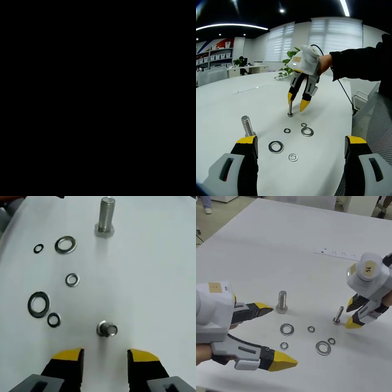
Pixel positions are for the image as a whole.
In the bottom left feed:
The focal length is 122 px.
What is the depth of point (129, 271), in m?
0.17
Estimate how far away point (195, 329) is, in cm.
15.4
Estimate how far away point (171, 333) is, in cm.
15.0
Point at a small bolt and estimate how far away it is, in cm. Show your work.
Location: (106, 328)
Opposite edges: (97, 326), (116, 334)
Size in pixels = sqrt((116 - 97)^2 + (334 - 326)^2) = 21 px
Actual size ≈ 2.5 cm
Depth = focal length * actual size / size in pixels = 122 * 2.5 / 21 = 14.5 cm
